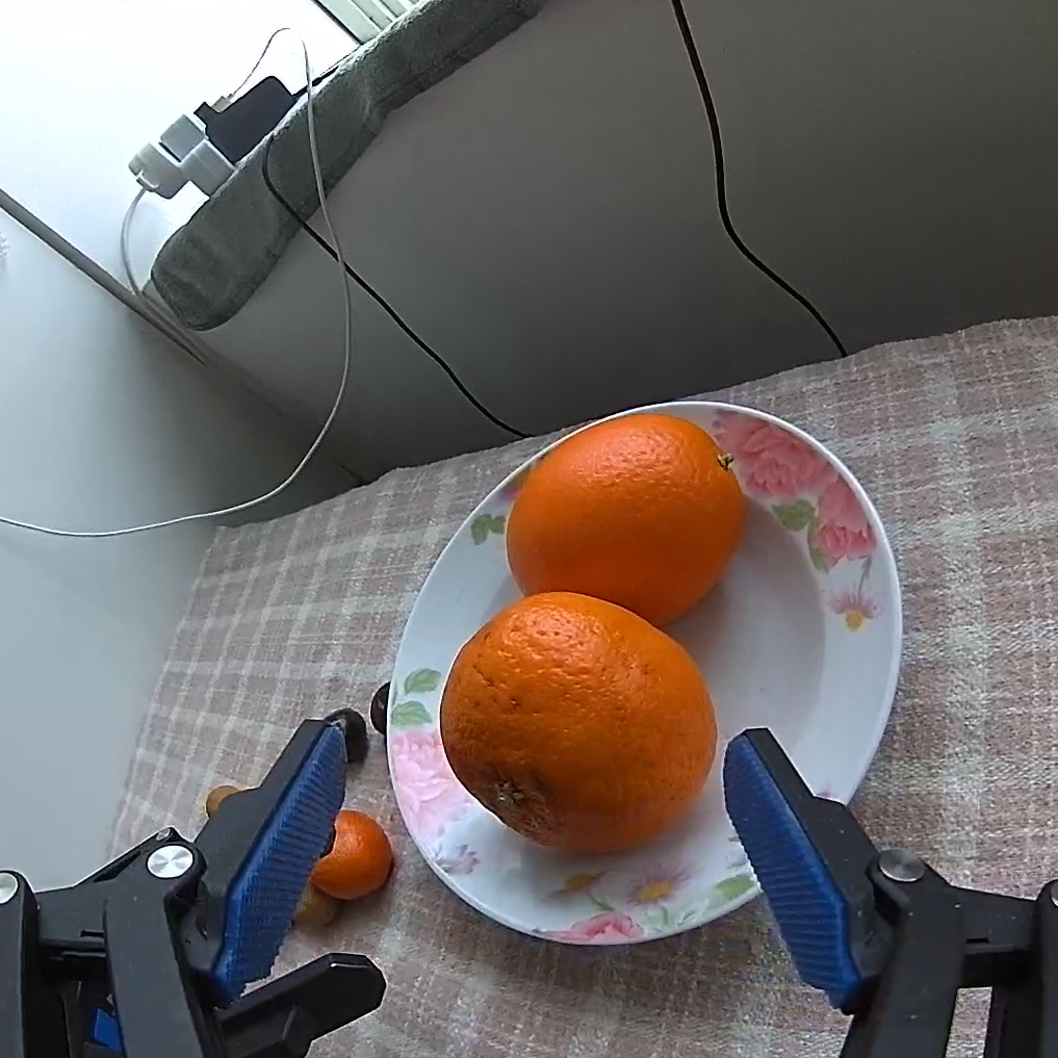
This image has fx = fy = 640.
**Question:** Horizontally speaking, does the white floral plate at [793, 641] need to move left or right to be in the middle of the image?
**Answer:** Left.

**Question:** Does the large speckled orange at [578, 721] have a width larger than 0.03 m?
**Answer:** Yes.

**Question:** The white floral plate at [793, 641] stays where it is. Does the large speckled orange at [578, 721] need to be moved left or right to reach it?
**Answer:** Right.

